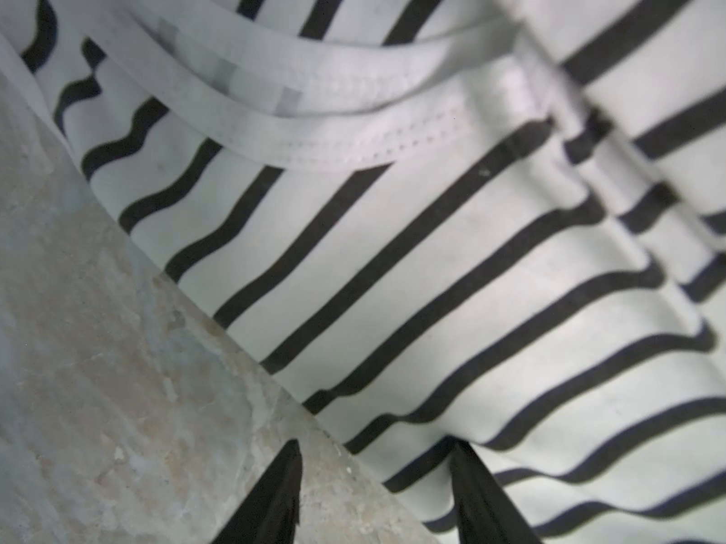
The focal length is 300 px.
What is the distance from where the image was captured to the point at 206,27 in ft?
0.258

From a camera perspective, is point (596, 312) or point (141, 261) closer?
point (596, 312)

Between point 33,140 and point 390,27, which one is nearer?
point 390,27

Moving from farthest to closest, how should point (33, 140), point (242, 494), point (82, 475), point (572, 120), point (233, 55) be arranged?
point (82, 475), point (242, 494), point (33, 140), point (233, 55), point (572, 120)

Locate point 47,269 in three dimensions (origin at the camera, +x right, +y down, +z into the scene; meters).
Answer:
(-0.128, -0.001, 0.127)

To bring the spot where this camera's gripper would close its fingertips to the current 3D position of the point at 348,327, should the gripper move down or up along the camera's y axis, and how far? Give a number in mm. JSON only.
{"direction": "up", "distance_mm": 37}

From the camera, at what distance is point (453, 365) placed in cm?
8.3

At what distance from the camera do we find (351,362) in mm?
94

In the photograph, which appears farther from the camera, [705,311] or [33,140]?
[33,140]

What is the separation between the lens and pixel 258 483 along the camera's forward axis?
72mm

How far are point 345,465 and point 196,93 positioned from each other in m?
0.121

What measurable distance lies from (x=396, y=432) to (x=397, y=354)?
0.027 metres

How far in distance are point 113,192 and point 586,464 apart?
0.530 ft

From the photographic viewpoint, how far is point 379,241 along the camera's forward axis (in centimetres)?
7.8

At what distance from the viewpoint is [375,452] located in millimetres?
100

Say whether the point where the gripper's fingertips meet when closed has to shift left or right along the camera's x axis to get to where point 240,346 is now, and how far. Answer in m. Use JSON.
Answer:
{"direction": "left", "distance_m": 0.043}

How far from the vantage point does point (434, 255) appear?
75mm

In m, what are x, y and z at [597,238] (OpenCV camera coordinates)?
(0.049, -0.006, 0.062)

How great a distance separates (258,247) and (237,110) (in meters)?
0.034

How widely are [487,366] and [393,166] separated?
5.4 cm

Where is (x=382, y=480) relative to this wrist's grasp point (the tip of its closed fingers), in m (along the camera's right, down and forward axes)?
(0.005, 0.013, 0.008)

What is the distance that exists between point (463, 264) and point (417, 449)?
58 millimetres

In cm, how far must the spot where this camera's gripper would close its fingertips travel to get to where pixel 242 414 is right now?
5.5

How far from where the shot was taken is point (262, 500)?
67 mm

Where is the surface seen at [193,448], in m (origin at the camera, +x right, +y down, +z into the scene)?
(-0.073, 0.071, 0.132)

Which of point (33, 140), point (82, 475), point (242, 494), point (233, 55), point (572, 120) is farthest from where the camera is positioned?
point (82, 475)

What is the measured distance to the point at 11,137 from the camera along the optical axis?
0.371 feet
